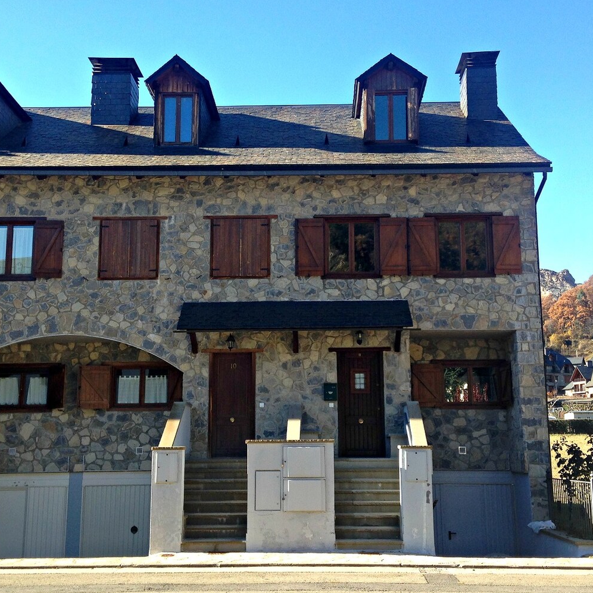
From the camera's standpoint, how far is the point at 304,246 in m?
16.2

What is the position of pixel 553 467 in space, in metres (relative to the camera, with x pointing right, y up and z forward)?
(8.58, -5.69, 25.22)

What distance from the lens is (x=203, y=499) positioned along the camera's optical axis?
14077mm

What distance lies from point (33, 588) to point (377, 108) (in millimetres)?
12446

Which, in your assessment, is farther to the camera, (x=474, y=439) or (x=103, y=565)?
(x=474, y=439)

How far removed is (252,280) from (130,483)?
5.16m

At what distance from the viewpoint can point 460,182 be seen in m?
16.4

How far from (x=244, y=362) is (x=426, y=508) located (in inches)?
204

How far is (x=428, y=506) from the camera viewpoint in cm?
1290

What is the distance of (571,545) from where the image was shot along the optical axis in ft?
41.8

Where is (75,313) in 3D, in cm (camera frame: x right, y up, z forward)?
(-469, -36, 1600)

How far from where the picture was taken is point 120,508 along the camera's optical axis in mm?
16300

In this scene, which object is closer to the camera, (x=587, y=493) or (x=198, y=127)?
(x=587, y=493)

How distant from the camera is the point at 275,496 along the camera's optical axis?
42.7ft

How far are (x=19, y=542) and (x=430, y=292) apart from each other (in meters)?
10.4

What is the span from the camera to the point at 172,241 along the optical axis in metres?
16.3

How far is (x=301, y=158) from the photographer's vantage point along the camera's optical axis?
16525mm

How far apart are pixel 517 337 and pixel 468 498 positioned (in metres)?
3.61

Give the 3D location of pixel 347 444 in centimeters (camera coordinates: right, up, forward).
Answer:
(108, -313, 1598)

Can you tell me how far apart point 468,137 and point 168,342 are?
826cm
